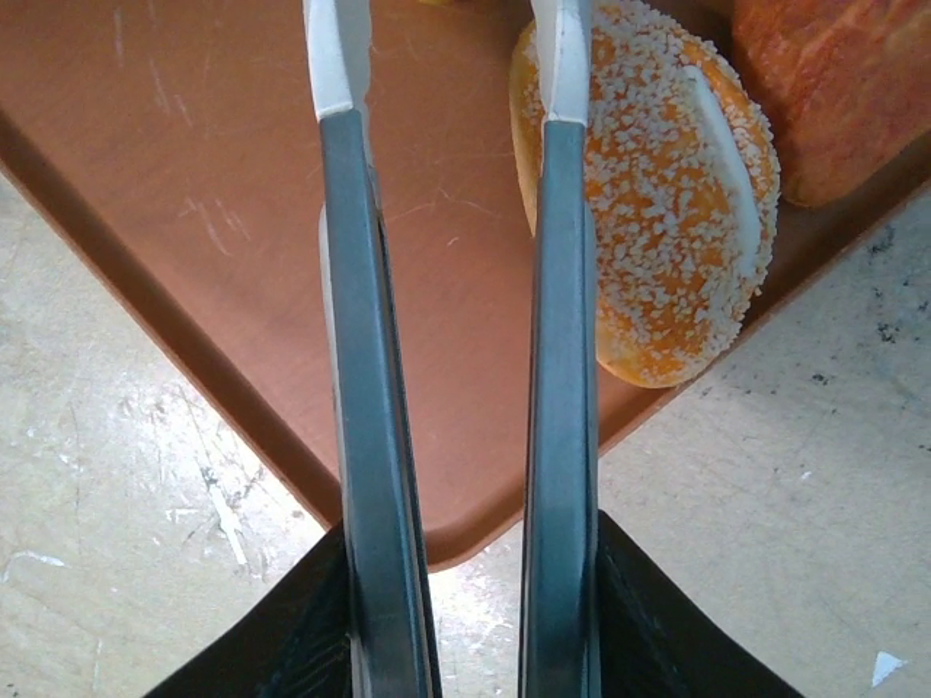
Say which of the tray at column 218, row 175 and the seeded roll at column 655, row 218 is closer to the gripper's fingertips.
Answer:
My pick is the seeded roll.
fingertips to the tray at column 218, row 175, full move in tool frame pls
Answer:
It's 8.7 cm left, 3.5 cm up and 12.6 cm forward in the gripper's frame.
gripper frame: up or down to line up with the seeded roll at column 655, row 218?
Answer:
Shift up.
